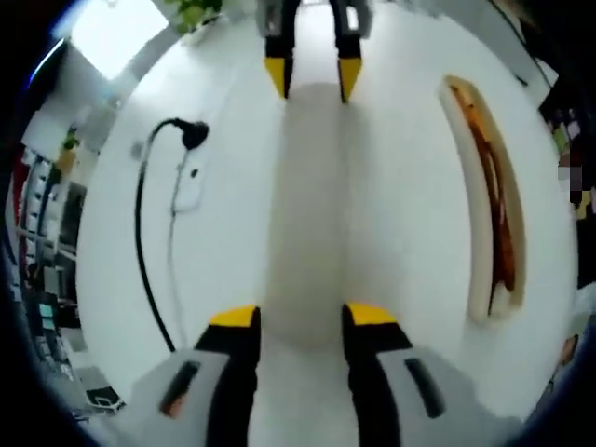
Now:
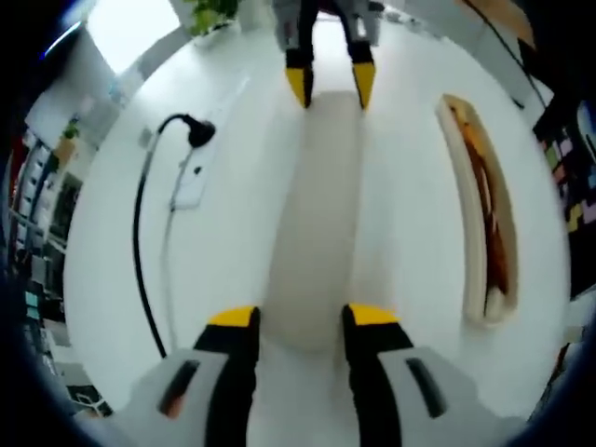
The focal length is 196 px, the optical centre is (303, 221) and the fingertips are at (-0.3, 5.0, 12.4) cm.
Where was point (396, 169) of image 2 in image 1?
[398, 159]
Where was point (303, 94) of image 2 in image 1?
[282, 85]
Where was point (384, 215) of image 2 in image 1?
[385, 209]
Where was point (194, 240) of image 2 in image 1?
[197, 243]
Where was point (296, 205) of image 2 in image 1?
[284, 204]
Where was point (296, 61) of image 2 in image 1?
[275, 50]
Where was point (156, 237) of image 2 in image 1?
[161, 242]
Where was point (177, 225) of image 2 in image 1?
[178, 229]
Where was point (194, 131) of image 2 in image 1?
[187, 134]
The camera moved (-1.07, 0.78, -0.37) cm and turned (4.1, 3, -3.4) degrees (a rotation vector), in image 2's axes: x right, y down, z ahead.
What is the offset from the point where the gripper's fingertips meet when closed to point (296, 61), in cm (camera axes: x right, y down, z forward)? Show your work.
Match in image 1: (275, 50)
Lens distortion: too large to triangulate
Depth by eye ≈ 14.3 cm
Right of the camera ≈ -0.7 cm
Down from the camera ≈ -15.4 cm
Offset = (right, down, depth) - fingertips = (-0.7, -15.4, 14.3) - (-0.3, 5.0, 12.4) = (-0.4, -20.4, 1.9) cm
Is that point where the fingertips would close? no
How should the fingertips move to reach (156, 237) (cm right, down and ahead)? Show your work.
Match in image 1: (161, 242)
Lens distortion: too large to triangulate
Depth by eye ≈ 16.4 cm
Right of the camera ≈ -15.6 cm
Down from the camera ≈ 1.8 cm
Offset = (right, down, depth) - fingertips = (-15.6, 1.8, 16.4) - (-0.3, 5.0, 12.4) = (-15.3, -3.2, 4.0) cm
Is that point where the fingertips would close? no
